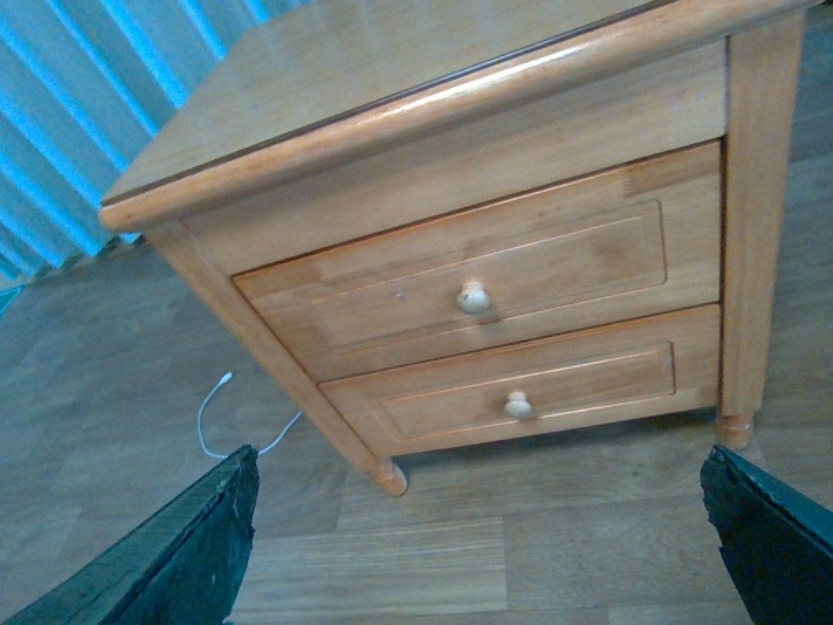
L/R of the drawer seen at <650, 366> w.r.t. gripper - right
L/R of the wooden nightstand seen at <476, 219> w.r.t. gripper - right
